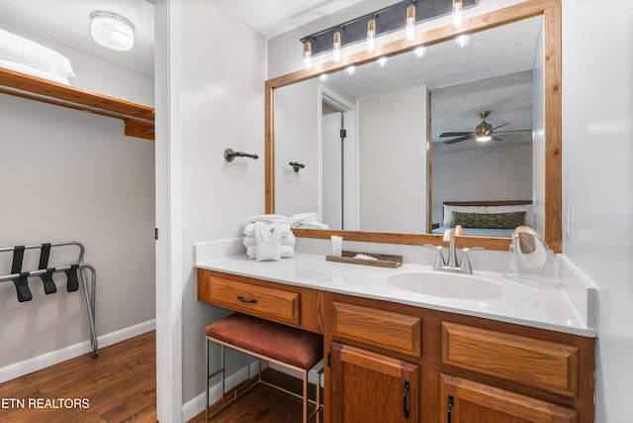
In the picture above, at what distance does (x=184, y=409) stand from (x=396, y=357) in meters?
1.19

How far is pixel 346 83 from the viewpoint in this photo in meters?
1.77

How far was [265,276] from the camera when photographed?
52.4 inches

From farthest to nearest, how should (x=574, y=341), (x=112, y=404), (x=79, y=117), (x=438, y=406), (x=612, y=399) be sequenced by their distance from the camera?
(x=79, y=117) → (x=112, y=404) → (x=438, y=406) → (x=574, y=341) → (x=612, y=399)

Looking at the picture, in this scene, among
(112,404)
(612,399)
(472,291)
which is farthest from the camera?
(112,404)

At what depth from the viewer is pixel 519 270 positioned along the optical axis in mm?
1229

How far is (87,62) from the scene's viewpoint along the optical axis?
7.23ft

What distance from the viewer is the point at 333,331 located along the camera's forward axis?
45.8 inches

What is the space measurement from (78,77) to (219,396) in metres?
2.40

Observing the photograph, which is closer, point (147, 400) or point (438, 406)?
point (438, 406)

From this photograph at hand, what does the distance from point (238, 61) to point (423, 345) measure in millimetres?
1841

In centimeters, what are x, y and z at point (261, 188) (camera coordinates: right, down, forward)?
(-38, -16, 204)

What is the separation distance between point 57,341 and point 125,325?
442 millimetres

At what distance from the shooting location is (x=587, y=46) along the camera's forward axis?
0.81 metres

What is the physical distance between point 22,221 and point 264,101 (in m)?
1.78

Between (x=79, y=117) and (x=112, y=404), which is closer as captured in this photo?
(x=112, y=404)

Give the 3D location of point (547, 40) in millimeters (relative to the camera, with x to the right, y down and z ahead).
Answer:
(938, -695, 1198)

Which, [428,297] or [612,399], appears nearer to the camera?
[612,399]

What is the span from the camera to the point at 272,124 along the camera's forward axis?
203cm

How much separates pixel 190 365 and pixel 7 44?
6.36ft

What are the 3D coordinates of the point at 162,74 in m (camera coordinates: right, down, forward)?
(-0.76, -0.68, 1.46)

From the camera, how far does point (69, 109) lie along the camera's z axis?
7.00 ft

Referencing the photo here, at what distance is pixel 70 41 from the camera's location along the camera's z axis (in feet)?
6.65
